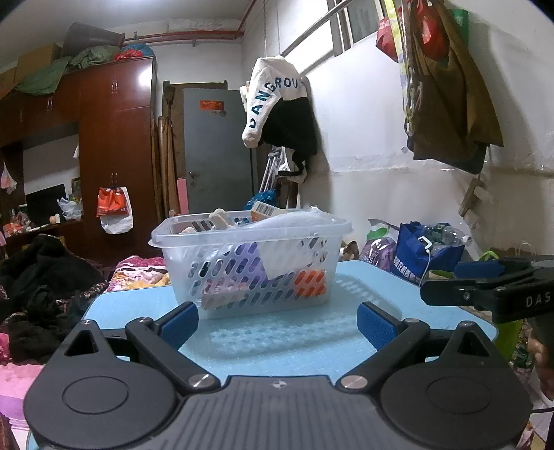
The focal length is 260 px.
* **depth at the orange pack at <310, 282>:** 15 inches
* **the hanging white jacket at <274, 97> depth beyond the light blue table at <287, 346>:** 38 inches
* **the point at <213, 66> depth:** 103 inches
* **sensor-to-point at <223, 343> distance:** 12 inches
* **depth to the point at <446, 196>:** 30 inches
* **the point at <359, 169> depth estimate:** 47 inches
